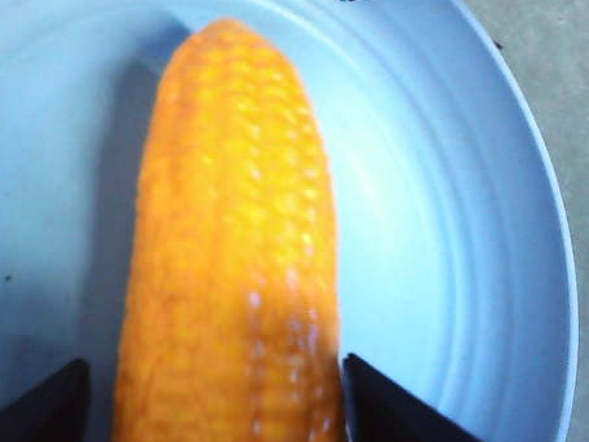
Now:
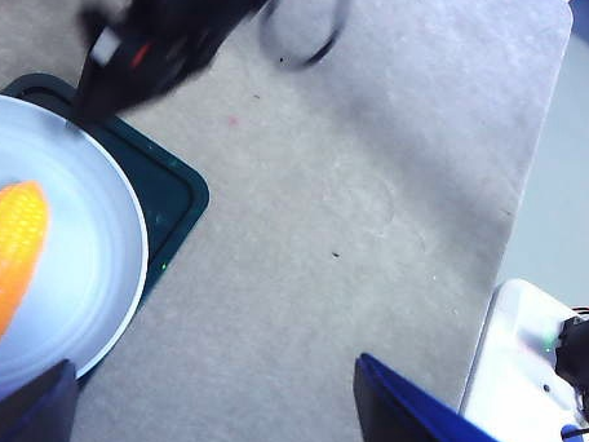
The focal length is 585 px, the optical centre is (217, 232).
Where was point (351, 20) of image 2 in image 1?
out of view
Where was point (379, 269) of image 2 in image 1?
[557, 75]
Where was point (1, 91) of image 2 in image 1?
out of view
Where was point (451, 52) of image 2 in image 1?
out of view
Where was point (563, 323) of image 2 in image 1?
out of view
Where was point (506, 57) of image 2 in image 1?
out of view
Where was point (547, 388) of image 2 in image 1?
out of view
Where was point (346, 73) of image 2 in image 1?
out of view
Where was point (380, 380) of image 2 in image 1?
on the gripper
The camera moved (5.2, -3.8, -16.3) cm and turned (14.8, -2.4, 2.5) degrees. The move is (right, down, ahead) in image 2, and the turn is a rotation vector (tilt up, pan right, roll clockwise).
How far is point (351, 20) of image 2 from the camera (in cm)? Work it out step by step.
Same point in image 1: out of view, so can't triangulate
Estimated depth: about 58.2 cm
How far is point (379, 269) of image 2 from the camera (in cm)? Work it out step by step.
Same point in image 1: (557, 75)
Lens distortion: small
Without the rotation = (557, 75) rotated by (-14.8, 2.4, -2.5) degrees = (573, 213)
Parallax in x = 573 - 379 = 194 px
Pixels from centre = 573 - 217 = 356 px
Depth = (focal length * move right - pixels from centre * move ahead) / parallax = (585 * 5.2 - 356 * (-16.3)) / 194 = (3042 - (-5802.8)) / 194 = 8844.8 / 194 = 45.6 cm
